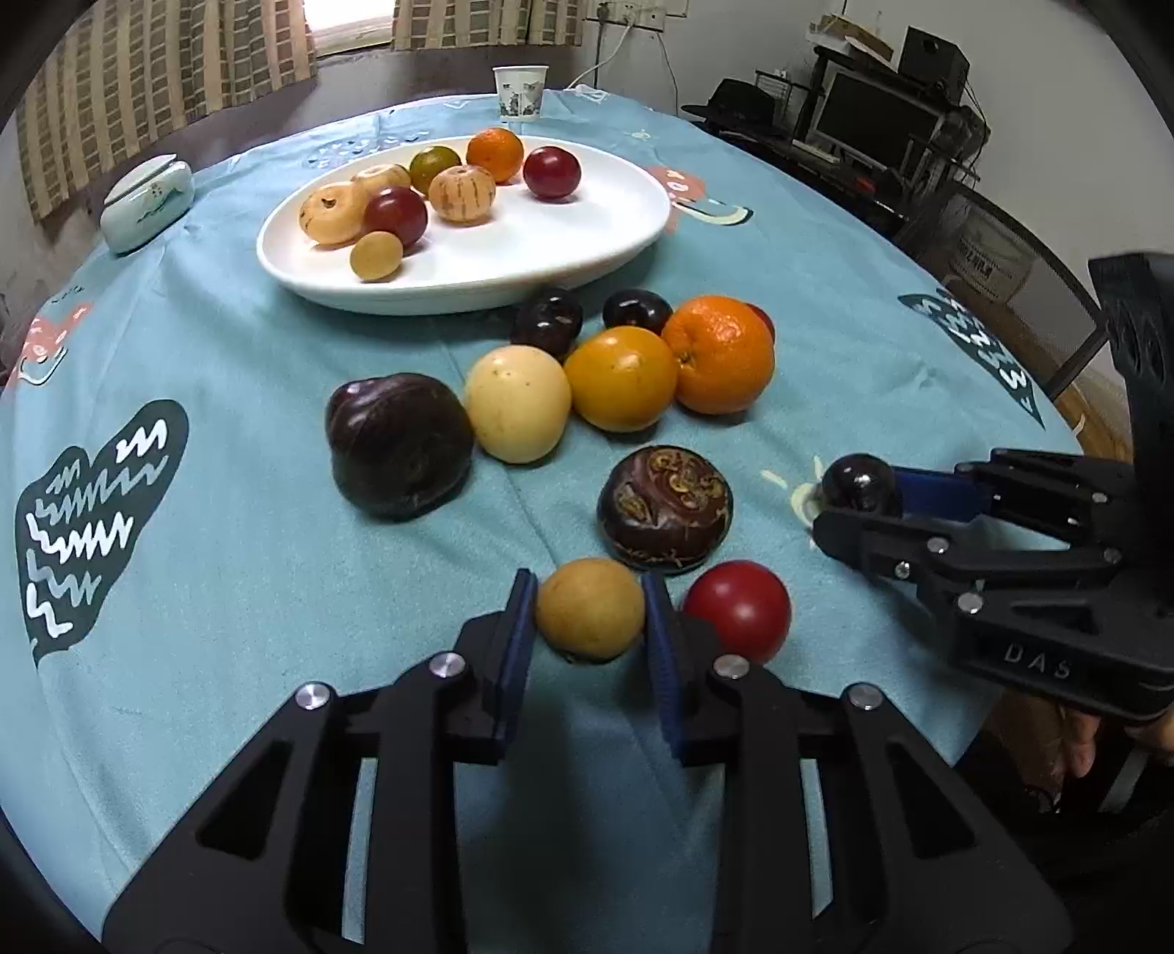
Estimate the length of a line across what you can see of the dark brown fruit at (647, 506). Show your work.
Actual size ≈ 4.0 cm
Edge pixels: (599, 498), (731, 520)
Size in pixels = sqrt((731 - 599)^2 + (520 - 498)^2) = 134 px
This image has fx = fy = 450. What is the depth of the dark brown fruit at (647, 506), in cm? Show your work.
Depth = focal length * actual size / size in pixels = 450 * 4.0 / 134 = 13.4 cm
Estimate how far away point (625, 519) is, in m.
0.126
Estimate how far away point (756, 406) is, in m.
0.184
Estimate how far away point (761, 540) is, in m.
0.143
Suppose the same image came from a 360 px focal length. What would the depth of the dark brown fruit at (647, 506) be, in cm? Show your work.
Depth = focal length * actual size / size in pixels = 360 * 4.0 / 134 = 10.7 cm
